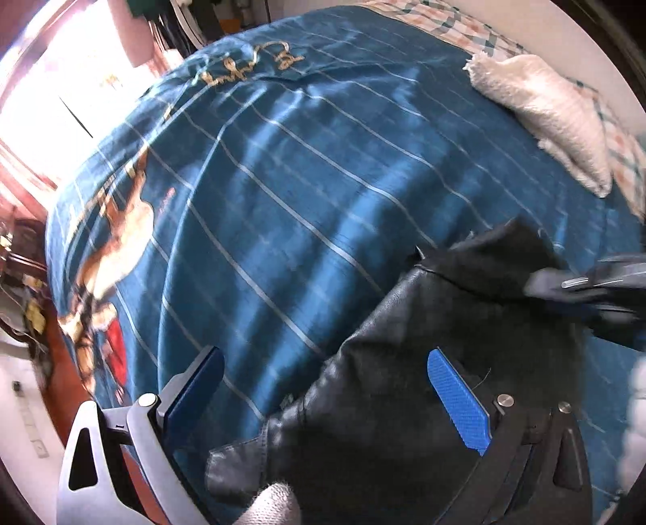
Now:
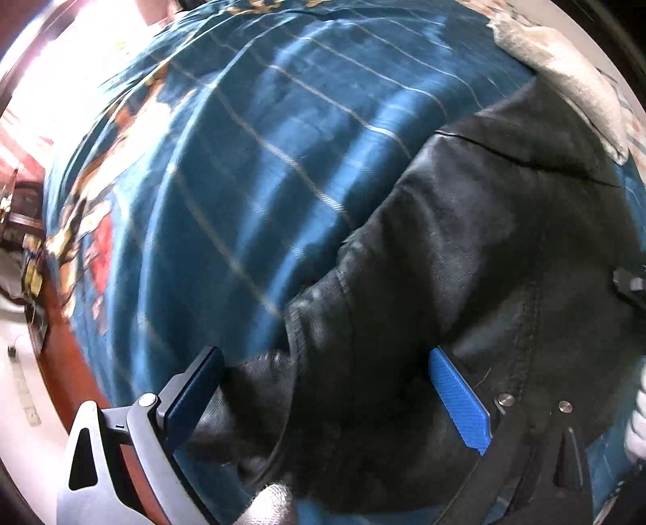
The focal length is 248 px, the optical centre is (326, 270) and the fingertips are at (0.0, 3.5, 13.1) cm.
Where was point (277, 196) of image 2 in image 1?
[254, 324]
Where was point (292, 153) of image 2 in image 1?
[262, 283]
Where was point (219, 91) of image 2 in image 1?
[194, 207]
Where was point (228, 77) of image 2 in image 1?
[201, 186]
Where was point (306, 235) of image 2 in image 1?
[281, 358]
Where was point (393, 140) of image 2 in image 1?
[352, 265]
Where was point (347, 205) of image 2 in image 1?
[311, 333]
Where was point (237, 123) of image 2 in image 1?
[213, 243]
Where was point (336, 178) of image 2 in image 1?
[303, 306]
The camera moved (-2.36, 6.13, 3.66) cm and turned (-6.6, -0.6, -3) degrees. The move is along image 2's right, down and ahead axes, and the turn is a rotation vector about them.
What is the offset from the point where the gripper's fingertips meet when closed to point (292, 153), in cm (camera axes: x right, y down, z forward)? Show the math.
Match in image 1: (262, 283)
Lens distortion: too large to triangulate
Depth ≈ 14.8 cm
Right of the camera ≈ -2.2 cm
Down from the camera ≈ -7.6 cm
Offset = (right, down, depth) - fingertips = (-2.2, -7.6, 14.8) - (0.0, 3.5, 13.1) = (-2.2, -11.1, 1.7) cm
Between the fingers? no
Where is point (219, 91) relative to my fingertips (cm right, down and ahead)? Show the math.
Match in image 1: (194, 207)
Lens distortion: too large to triangulate
Depth ≈ 14.8 cm
Right of the camera ≈ -8.7 cm
Down from the camera ≈ -14.5 cm
Offset = (right, down, depth) - fingertips = (-8.7, -14.5, 14.8) - (0.0, 3.5, 13.1) = (-8.7, -18.0, 1.7) cm
Between the fingers? no
